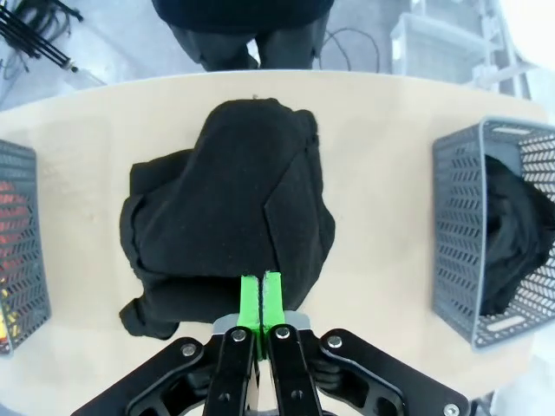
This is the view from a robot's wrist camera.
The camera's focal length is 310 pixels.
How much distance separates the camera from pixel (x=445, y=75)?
1.276 m.
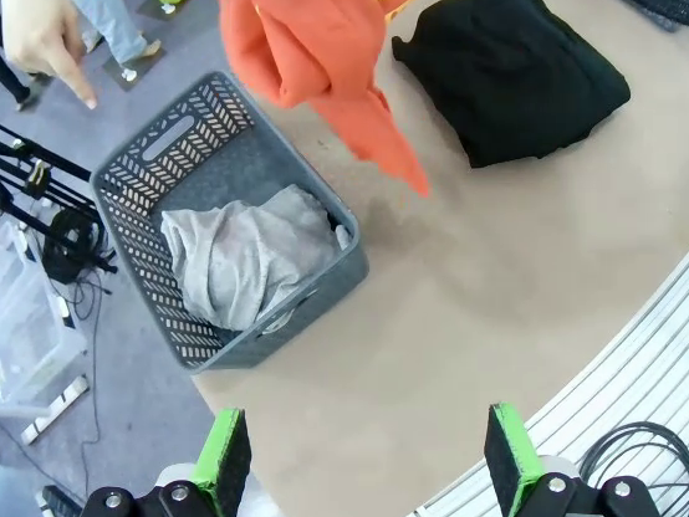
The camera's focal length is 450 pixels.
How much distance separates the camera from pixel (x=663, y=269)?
0.446 m.
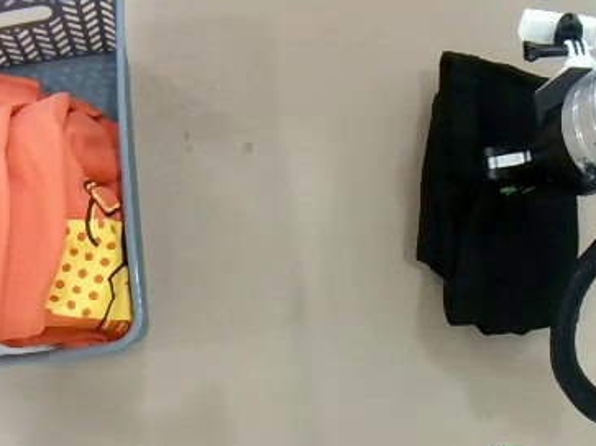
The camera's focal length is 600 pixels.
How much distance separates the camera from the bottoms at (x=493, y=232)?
0.510 m.
